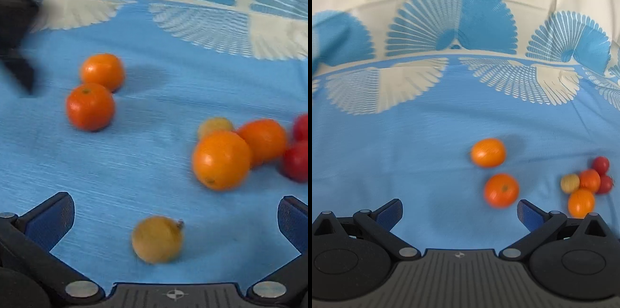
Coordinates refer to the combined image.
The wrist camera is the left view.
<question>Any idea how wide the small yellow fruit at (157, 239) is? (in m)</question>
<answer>It measures about 0.027 m.</answer>
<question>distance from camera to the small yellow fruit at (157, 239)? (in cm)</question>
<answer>Maybe 14.9 cm.</answer>
